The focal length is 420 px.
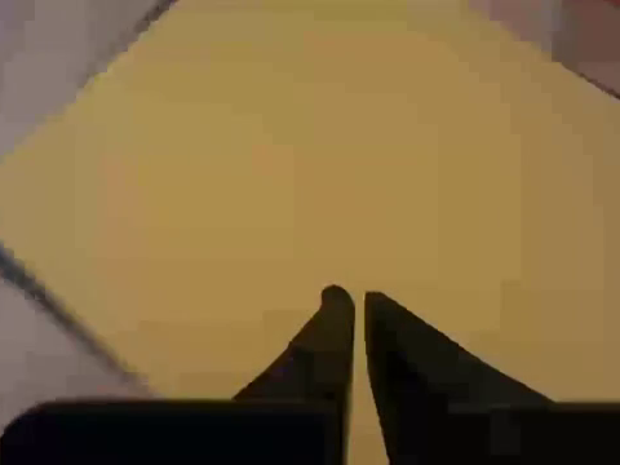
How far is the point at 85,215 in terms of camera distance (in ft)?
0.568

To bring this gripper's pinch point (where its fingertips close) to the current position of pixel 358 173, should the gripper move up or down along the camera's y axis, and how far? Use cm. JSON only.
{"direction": "up", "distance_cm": 4.5}

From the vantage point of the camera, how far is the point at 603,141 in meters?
0.182

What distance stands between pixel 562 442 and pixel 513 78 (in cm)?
19.4

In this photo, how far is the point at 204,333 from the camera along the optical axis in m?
0.160

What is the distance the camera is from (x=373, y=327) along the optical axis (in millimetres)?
89

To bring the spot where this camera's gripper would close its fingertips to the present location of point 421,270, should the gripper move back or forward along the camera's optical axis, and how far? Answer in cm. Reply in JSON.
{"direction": "forward", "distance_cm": 5.6}

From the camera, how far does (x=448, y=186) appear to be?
175mm

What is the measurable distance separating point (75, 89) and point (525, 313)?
0.215 m

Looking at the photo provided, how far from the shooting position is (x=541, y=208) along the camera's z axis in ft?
0.565

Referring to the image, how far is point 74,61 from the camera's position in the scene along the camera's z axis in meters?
0.195

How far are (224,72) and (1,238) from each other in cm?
11.6

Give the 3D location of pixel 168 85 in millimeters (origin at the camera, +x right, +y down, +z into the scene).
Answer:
(-63, -66, 189)

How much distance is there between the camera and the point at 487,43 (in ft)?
0.640

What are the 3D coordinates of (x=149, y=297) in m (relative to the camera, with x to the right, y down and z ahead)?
(-0.063, 0.026, 0.164)

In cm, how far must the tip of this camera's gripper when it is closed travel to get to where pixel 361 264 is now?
5.8

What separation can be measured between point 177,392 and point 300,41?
159 millimetres

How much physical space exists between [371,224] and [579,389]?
100 mm

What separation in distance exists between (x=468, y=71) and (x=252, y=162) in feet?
0.352

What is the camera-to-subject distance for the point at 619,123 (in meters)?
0.184

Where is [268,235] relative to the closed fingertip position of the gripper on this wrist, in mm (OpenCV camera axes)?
(-29, -19, 60)

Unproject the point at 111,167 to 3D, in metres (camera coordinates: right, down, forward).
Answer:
(-0.084, -0.028, 0.179)
